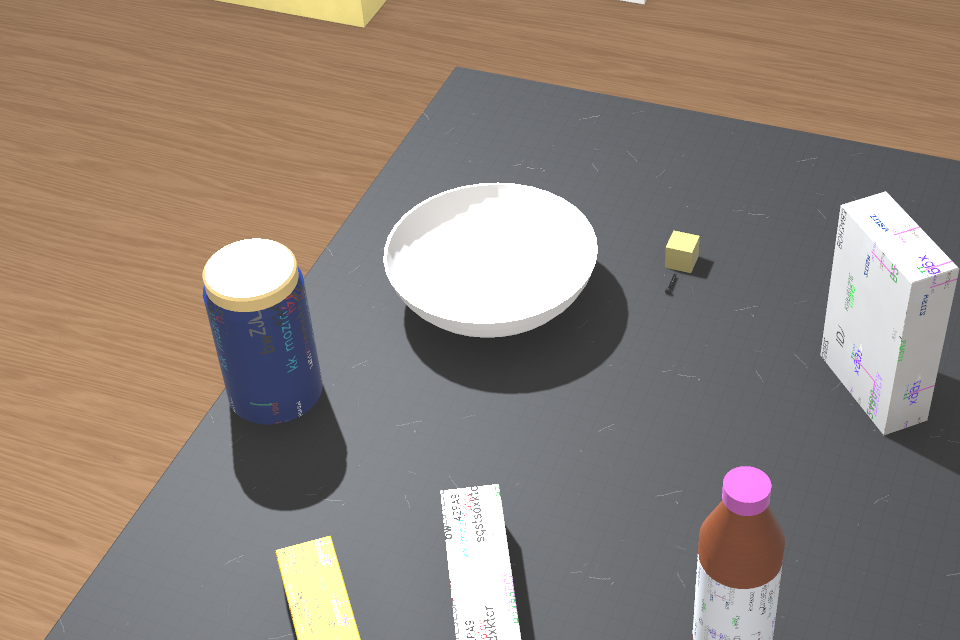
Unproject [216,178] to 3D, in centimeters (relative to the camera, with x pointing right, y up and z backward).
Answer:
(-52.7, 28.3, -306.5)

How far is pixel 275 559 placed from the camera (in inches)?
45.97

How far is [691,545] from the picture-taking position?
3.789 feet

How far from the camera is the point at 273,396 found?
1.24m

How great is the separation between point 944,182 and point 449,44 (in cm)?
204.0

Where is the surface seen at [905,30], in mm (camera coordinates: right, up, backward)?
(917, 624, -3306)

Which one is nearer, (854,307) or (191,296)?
(854,307)

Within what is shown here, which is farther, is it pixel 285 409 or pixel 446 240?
pixel 446 240

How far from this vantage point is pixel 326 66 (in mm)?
3331

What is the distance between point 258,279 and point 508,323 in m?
0.21

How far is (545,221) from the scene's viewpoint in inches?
54.72

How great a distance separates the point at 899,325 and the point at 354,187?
197.3cm

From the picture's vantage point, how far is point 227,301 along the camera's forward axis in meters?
1.18

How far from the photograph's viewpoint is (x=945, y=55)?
323.0cm

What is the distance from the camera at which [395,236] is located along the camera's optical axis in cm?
135.6

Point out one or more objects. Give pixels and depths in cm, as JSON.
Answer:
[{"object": "bowl", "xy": [490, 258], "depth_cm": 139.7}, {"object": "box", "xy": [887, 311], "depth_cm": 115.7}]

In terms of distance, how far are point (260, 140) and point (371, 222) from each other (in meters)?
1.75

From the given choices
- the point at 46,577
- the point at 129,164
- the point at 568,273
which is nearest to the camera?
the point at 568,273
